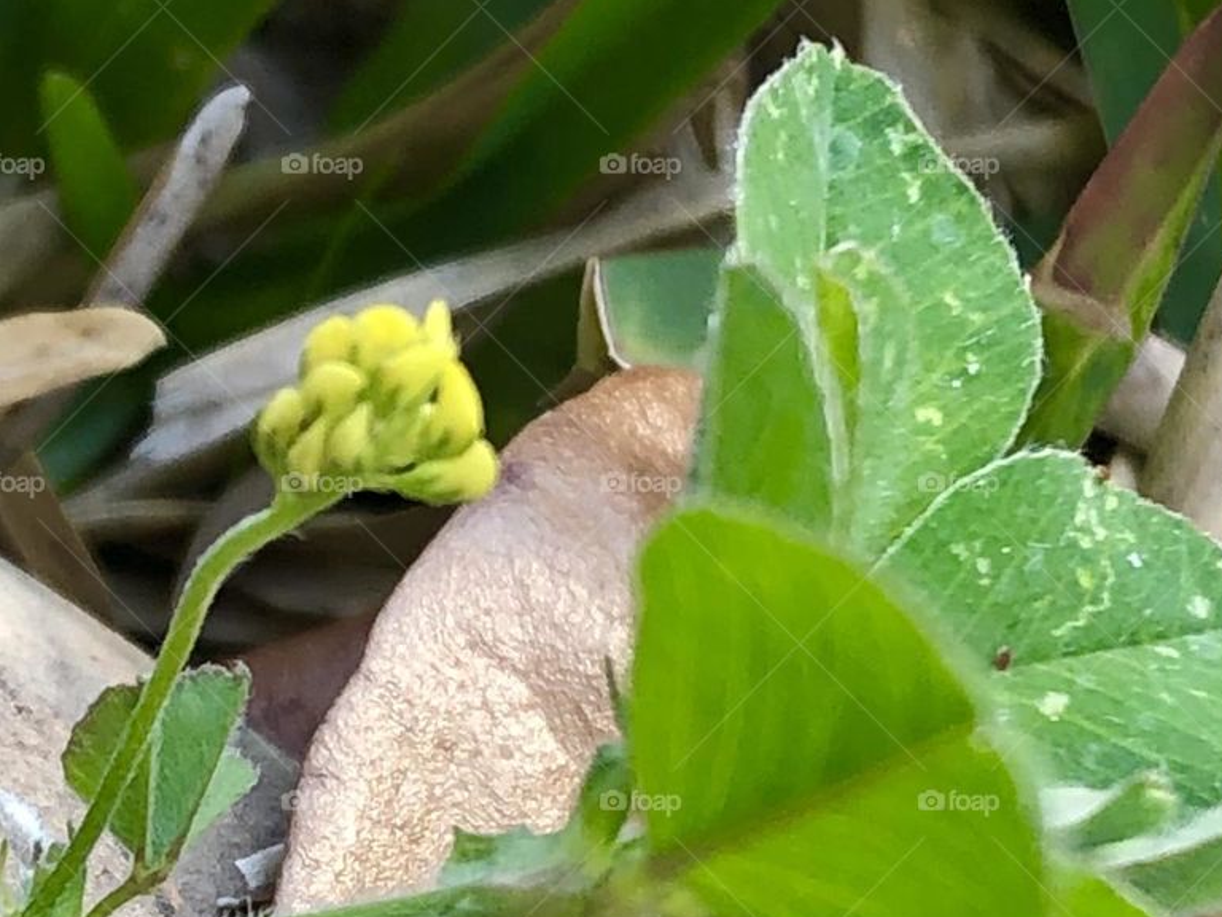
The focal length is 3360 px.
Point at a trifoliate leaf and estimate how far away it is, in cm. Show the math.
Pixel: (880, 292)
Endpoints: (812, 46), (937, 491)
Span in pixels = √((937 - 812)² + (491 - 46)²) = 462 px
Actual span ≈ 1.3 cm
Depth = focal length · actual span / span in pixels = 3360 · 1.3 / 462 = 9.5 cm
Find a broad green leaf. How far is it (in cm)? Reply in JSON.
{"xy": [917, 884], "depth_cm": 8.2}
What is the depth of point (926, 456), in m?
0.095
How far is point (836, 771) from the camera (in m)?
0.082
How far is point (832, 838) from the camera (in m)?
0.083
